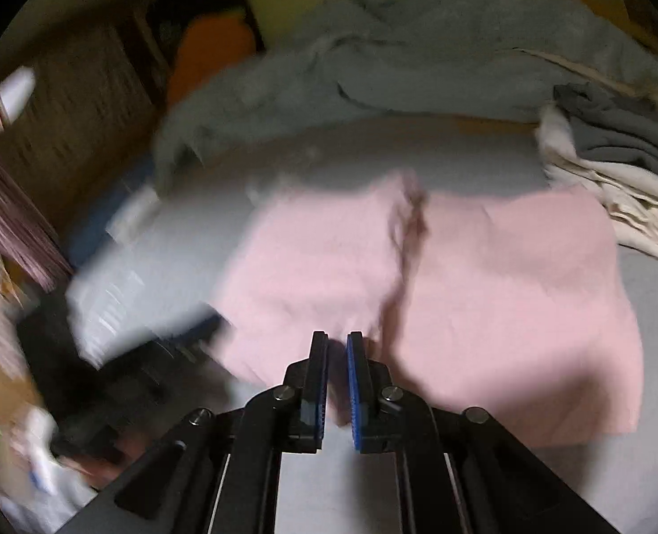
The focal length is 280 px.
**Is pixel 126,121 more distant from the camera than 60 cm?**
yes

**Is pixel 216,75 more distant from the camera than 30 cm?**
yes

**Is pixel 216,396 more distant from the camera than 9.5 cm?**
yes

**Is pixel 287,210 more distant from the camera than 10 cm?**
yes

